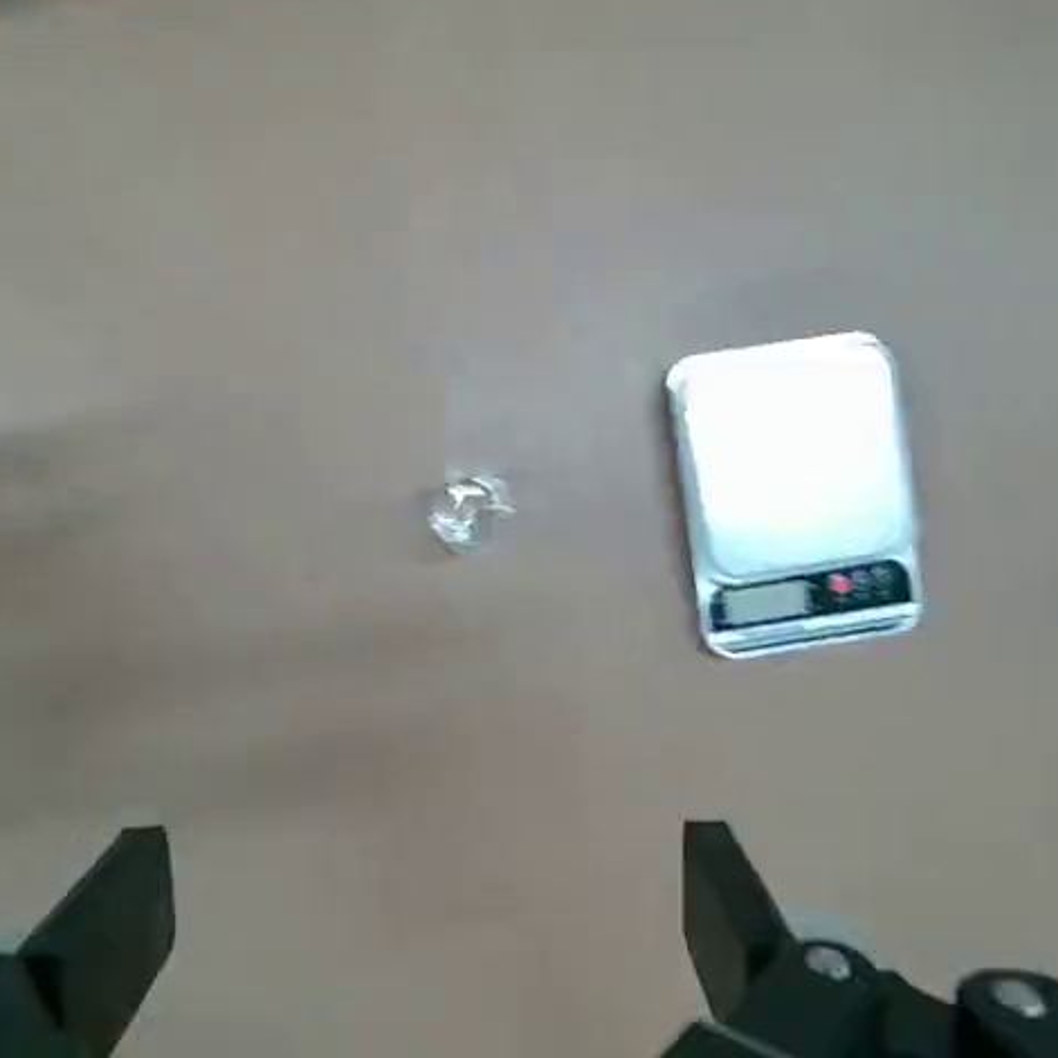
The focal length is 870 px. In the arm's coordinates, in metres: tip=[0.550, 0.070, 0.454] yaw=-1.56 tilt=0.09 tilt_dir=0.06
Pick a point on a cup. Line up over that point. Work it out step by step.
Cup: pixel (466, 513)
Where the gripper would land: (477, 588)
Error right in the image ~ -0.007 m
Error up in the image ~ 0.052 m
Image right, in the arm's axes = (cos(yaw), sin(yaw)) = (cos(-1.56), sin(-1.56)) = (0.011, -1.000)
Image up, in the arm's axes = (-sin(yaw), cos(yaw)) = (1.000, 0.011)
Move = error right * image right + error up * image up = -0.007 * (0.011, -1.000) + 0.052 * (1.000, 0.011) = (0.052, 0.008) m
New position = tip + move = (0.550, 0.070) + (0.052, 0.008) = (0.602, 0.078) m
Distance to move = sqrt(0.052**2 + 0.008**2) = 0.053 m
Lined up to begin with (within 0.02 m)? 0.053 >= 0.02, so no
